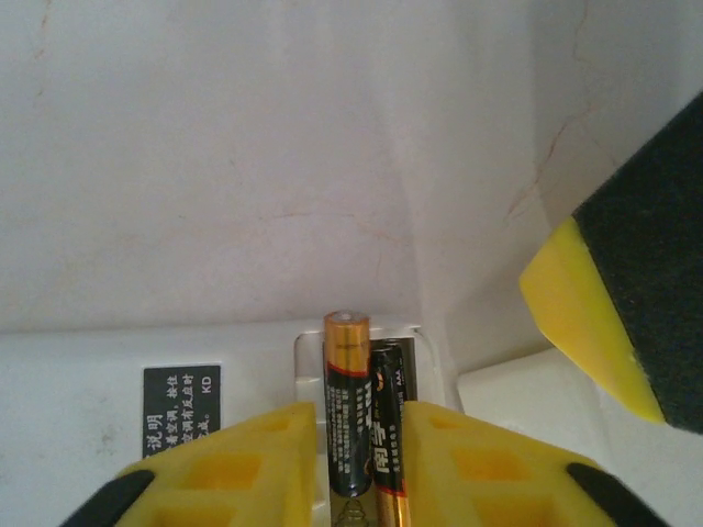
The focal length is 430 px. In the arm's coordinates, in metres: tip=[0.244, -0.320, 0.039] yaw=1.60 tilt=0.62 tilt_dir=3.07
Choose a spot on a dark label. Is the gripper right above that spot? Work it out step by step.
Dark label: pixel (181, 394)
Where the gripper would land: (358, 420)
Error right in the picture: about -0.040 m
Error up in the picture: about 0.006 m
Picture right, in the arm's axes = (cos(yaw), sin(yaw)) = (cos(1.60), sin(1.60)) = (-0.029, 1.000)
Picture up, in the arm's axes = (-sin(yaw), cos(yaw)) = (-1.000, -0.029)
Move = error right * picture right + error up * picture up = -0.040 * (-0.029, 1.000) + 0.006 * (-1.000, -0.029) = (-0.005, -0.040) m
New position = tip + move = (0.244, -0.320) + (-0.005, -0.040) = (0.239, -0.360) m
Length of the move = sqrt((-0.005)^2 + (-0.040)^2) = 0.040 m
Lined up (within 0.02 m)? 0.040 >= 0.02, so no
